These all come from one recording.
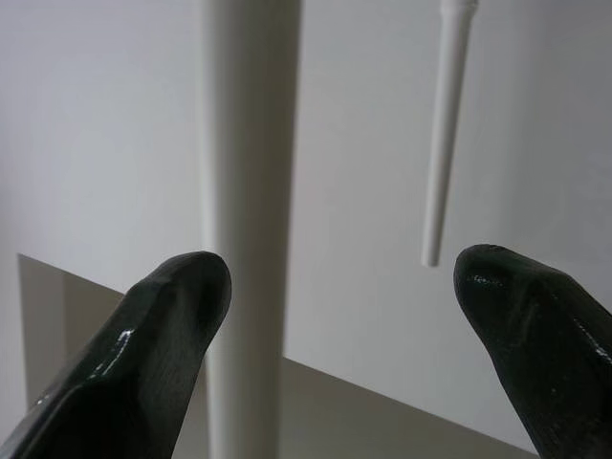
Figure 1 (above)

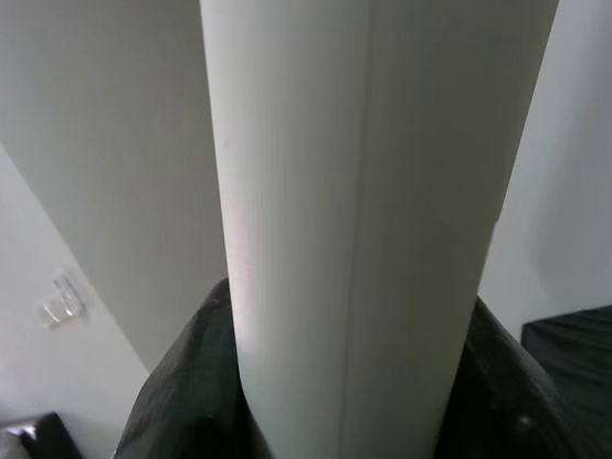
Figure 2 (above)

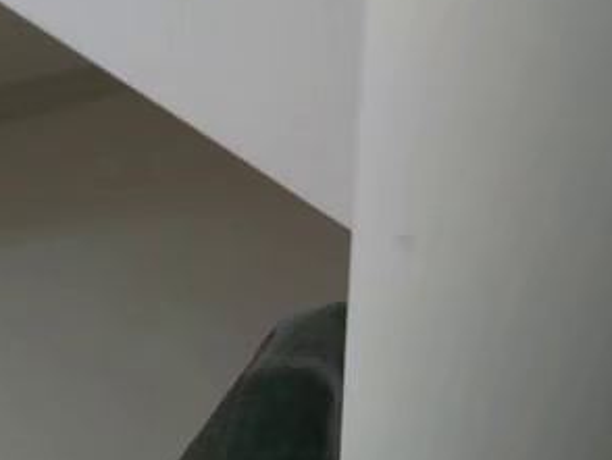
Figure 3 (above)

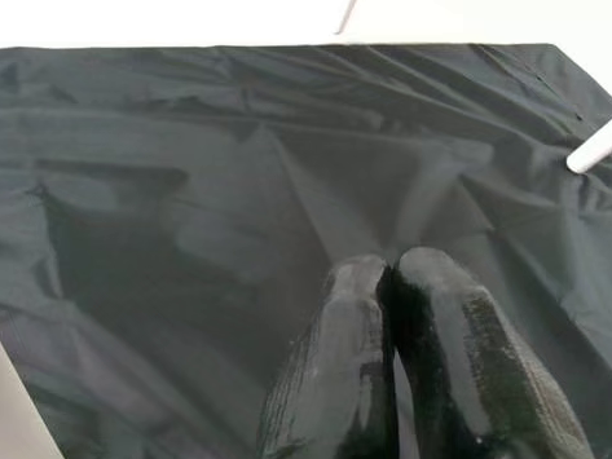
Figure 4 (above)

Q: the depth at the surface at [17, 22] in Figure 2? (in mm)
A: Along the camera's viewing axis, the surface at [17, 22] in Figure 2 is 774 millimetres out.
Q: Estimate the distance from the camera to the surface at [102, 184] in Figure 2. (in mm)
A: The surface at [102, 184] in Figure 2 lies at roughly 825 millimetres from the camera.
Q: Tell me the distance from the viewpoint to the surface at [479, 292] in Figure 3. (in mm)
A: By my estimate, the surface at [479, 292] in Figure 3 is 62 millimetres from the camera.
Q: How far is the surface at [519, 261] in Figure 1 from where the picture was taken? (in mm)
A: The range from the camera to the surface at [519, 261] in Figure 1 is 80 millimetres.
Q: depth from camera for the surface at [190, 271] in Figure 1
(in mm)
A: Measured from the camera, the surface at [190, 271] in Figure 1 is 84 millimetres away.
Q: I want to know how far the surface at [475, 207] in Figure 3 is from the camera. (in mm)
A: Looking through the camera, the surface at [475, 207] in Figure 3 is about 62 millimetres away.
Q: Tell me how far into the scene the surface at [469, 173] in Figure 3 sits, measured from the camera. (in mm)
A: The distance from the camera to the surface at [469, 173] in Figure 3 is 61 millimetres.
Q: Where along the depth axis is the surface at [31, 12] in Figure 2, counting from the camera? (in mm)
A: The surface at [31, 12] in Figure 2 has a depth from the camera of 771 millimetres.
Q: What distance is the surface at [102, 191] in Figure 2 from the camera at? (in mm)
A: The camera sees the surface at [102, 191] in Figure 2 at a depth of 828 millimetres.
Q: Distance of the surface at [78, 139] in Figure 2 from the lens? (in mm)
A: Along the camera's viewing axis, the surface at [78, 139] in Figure 2 is 805 millimetres out.
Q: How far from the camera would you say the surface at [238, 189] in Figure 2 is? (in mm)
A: Seen from the camera, the surface at [238, 189] in Figure 2 lies at a depth of 56 millimetres.
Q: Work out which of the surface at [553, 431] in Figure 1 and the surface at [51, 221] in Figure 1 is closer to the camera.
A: Between the surface at [553, 431] in Figure 1 and the surface at [51, 221] in Figure 1, the one that comes first in depth is the surface at [553, 431] in Figure 1.
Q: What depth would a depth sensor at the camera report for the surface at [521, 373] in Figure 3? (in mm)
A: Along the camera's viewing axis, the surface at [521, 373] in Figure 3 is 61 millimetres out.
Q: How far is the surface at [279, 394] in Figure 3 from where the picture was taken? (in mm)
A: The camera's distance to the surface at [279, 394] in Figure 3 comes out to 71 millimetres.
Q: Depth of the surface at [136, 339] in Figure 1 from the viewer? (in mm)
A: The picture puts the surface at [136, 339] in Figure 1 at a depth of 62 millimetres.
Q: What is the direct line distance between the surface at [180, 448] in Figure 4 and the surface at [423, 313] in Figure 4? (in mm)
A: From the surface at [180, 448] in Figure 4 to the surface at [423, 313] in Figure 4 it is 263 millimetres.
